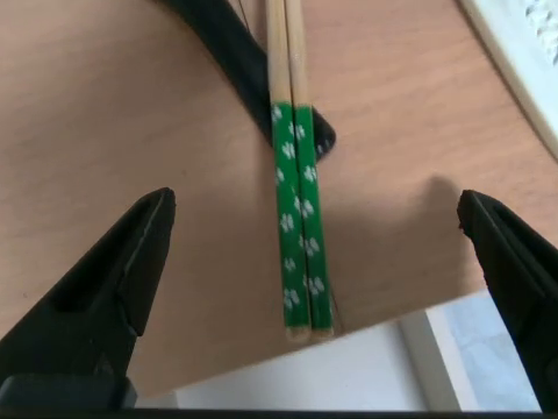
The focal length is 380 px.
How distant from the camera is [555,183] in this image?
155 mm

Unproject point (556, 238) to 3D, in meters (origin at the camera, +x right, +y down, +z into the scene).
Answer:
(0.112, 0.012, 0.150)

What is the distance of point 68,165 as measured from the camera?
16.5 centimetres

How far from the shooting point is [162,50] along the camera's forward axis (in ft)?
0.576

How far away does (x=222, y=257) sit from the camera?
15.3 centimetres

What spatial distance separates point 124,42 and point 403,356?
48.0cm

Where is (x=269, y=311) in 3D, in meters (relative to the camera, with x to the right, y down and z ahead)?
(-0.004, 0.039, 0.148)

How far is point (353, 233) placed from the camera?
15.3 cm

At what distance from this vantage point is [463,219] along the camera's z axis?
0.466ft

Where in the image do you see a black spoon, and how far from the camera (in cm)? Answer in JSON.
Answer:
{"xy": [226, 64], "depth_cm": 16.5}

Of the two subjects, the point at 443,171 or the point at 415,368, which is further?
the point at 415,368

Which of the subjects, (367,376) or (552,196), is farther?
(367,376)

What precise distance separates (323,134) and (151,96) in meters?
0.080

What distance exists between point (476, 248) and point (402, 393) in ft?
1.438

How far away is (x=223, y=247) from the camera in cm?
15.4

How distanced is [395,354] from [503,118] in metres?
0.412

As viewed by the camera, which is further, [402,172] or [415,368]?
[415,368]

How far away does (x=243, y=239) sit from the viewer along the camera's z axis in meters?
0.154
